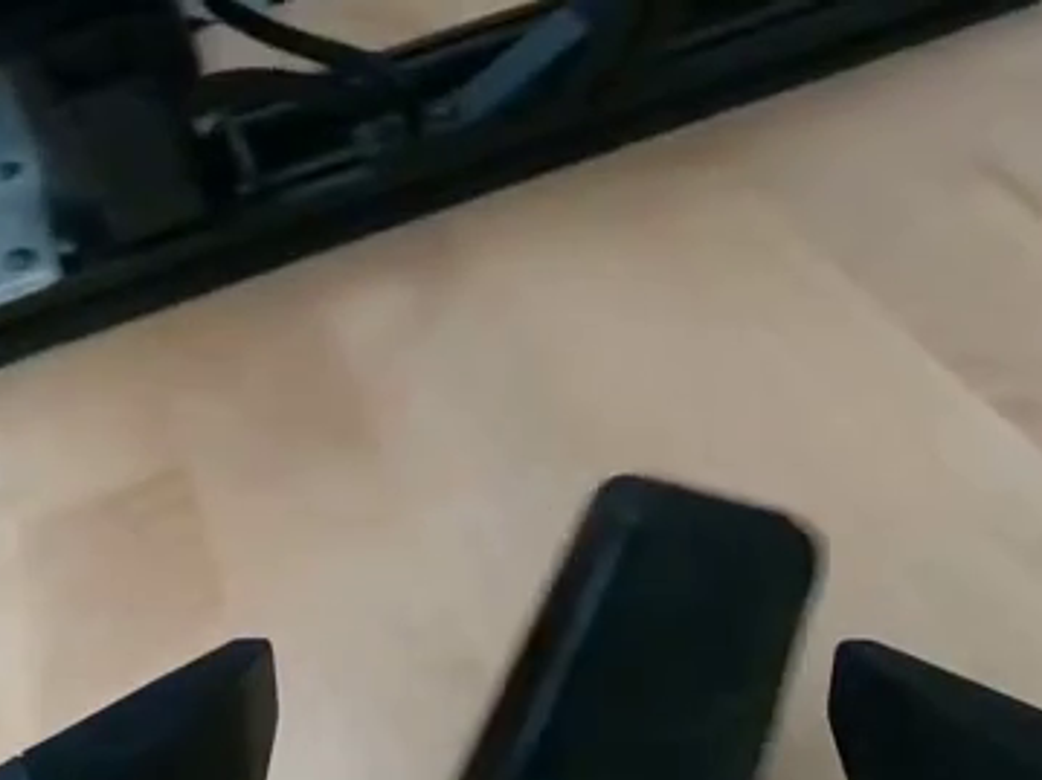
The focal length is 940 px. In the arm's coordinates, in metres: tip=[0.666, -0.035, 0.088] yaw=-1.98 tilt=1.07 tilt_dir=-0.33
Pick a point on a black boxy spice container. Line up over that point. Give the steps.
Black boxy spice container: pixel (640, 720)
Spot straight below the gripper: (553, 694)
Error right in the picture ≈ 0.010 m
Error up in the picture ≈ -0.005 m
Picture right, in the arm's axes = (cos(yaw), sin(yaw)) = (cos(-1.98), sin(-1.98)) = (-0.398, -0.917)
Picture up, in the arm's axes = (-sin(yaw), cos(yaw)) = (0.917, -0.398)
Move = error right × picture right + error up × picture up = 0.010 × (-0.398, -0.917) + (-0.005) × (0.917, -0.398) = (-0.009, -0.007) m
Target = tip + move = (0.666, -0.035) + (-0.009, -0.007) = (0.657, -0.042) m
Length of the move = √((-0.009)² + (-0.007)²) = 0.011 m
Lined up before moving (within 0.02 m)? 0.011 < 0.02, so yes
